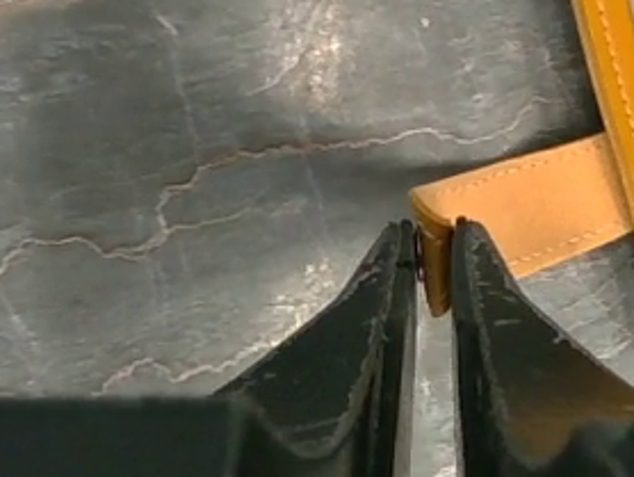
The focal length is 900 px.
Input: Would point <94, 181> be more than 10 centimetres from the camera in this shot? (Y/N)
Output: Y
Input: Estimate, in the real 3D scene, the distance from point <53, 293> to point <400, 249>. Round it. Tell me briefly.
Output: From point <53, 293> to point <400, 249> it is 6 centimetres.
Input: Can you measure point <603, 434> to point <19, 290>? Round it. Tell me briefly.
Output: Going straight from point <603, 434> to point <19, 290> covers 12 centimetres.
